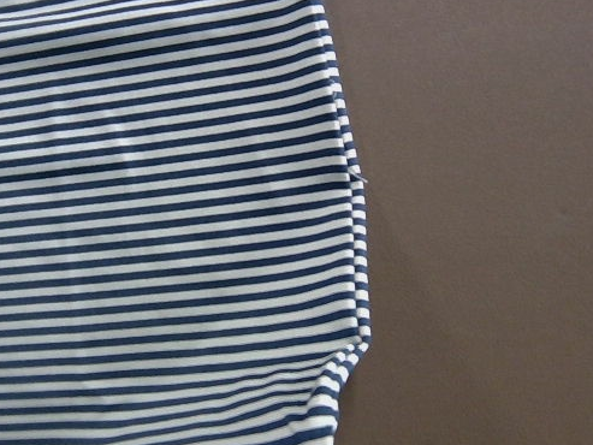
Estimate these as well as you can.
**Question:** Depth to pixel (x=531, y=47), please.
**Answer:** approximately 0.209 metres

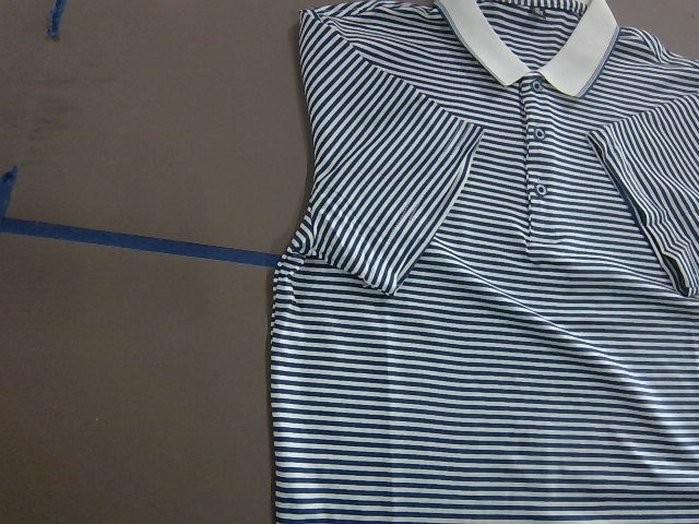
**Question:** Depth to pixel (x=138, y=370), please.
**Answer:** approximately 0.334 metres

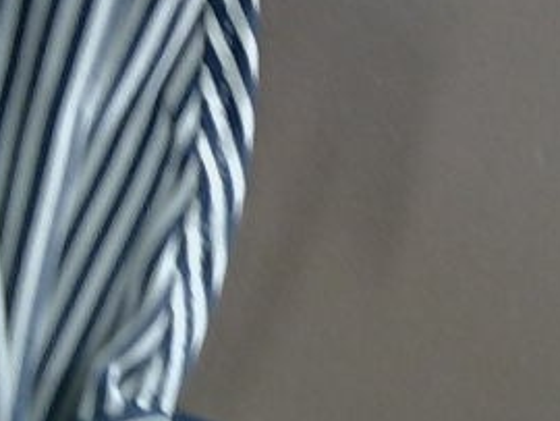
**Question:** Depth to pixel (x=312, y=123), please.
**Answer:** approximately 0.217 metres

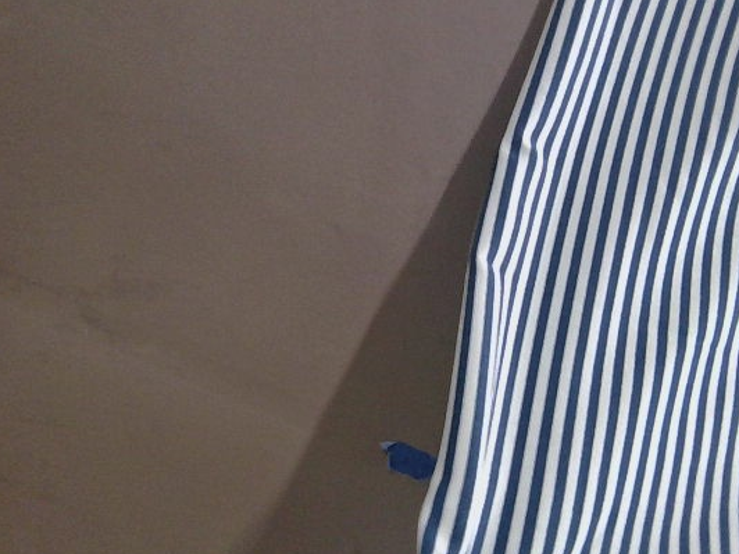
**Question:** Depth to pixel (x=593, y=196), please.
**Answer:** approximately 0.235 metres

